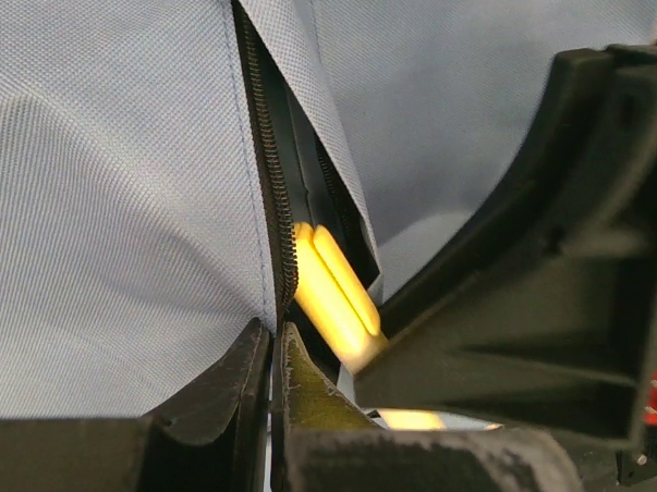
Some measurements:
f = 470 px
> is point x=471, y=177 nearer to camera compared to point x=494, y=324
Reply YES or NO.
NO
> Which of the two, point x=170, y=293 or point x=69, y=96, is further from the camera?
Point x=170, y=293
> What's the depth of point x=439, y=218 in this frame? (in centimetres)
24.4 centimeters
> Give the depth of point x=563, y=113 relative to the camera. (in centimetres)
12.5 centimeters
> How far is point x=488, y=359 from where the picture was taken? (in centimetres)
14.5 centimeters
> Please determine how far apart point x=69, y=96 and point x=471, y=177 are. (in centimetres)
18.2 centimeters
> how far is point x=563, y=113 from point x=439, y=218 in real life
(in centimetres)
12.1 centimeters
